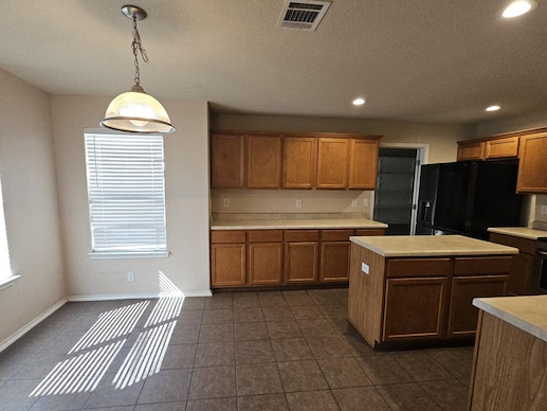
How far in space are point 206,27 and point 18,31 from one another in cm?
129

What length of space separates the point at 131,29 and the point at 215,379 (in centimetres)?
256

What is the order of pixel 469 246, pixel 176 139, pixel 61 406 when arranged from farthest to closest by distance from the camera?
pixel 176 139 → pixel 469 246 → pixel 61 406

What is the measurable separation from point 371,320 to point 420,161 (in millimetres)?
3281

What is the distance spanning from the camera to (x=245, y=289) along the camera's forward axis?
3788 mm

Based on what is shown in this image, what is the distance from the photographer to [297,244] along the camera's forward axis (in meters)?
3.82

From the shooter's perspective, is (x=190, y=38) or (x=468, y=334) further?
(x=468, y=334)

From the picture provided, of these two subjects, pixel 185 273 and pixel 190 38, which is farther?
pixel 185 273

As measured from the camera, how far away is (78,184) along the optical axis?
3.22 meters

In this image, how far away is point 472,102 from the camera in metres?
3.45

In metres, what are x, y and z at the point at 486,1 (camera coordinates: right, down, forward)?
(1.13, -1.09, 1.56)

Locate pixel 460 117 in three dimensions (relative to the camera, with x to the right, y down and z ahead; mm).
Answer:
(2755, -1297, 4235)

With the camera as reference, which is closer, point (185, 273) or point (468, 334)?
point (468, 334)

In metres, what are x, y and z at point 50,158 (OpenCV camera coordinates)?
(-2.60, -0.54, 3.05)

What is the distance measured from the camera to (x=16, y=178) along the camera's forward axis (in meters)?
2.53

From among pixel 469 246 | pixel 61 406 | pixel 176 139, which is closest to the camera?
pixel 61 406

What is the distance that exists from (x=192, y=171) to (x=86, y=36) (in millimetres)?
1751

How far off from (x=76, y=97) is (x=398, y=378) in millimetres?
4335

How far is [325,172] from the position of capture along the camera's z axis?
4.14 meters

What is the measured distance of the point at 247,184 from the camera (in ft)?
12.9

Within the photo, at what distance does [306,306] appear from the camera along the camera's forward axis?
133 inches

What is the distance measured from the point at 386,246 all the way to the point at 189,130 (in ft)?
8.53

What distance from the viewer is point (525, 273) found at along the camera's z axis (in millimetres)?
3388
